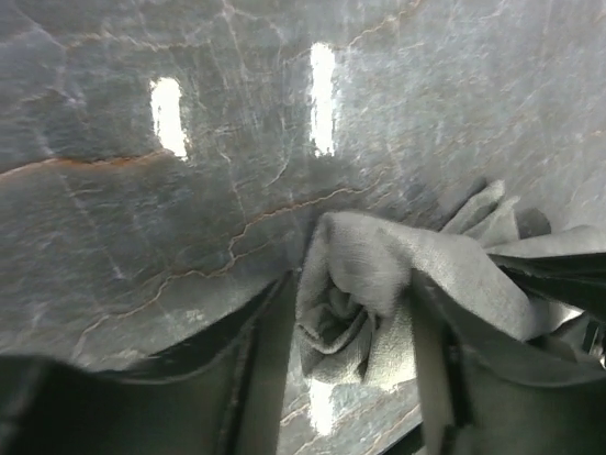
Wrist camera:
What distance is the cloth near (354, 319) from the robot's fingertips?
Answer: 0.7 in.
